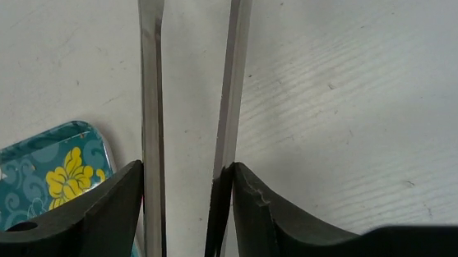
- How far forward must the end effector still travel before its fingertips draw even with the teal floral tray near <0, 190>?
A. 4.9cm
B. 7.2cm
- A
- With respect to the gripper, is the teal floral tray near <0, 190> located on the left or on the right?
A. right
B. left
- B
